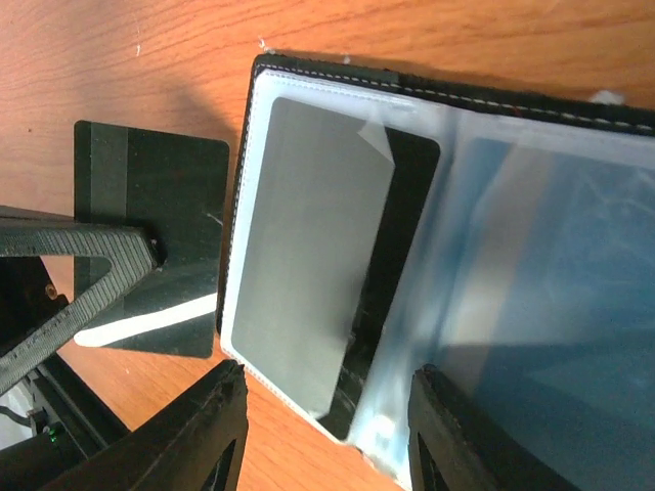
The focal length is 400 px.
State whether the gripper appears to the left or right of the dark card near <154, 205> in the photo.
right
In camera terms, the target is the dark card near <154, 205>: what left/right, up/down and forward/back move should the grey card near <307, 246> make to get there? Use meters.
left: 0.056, then up: 0.014, then forward: 0.029
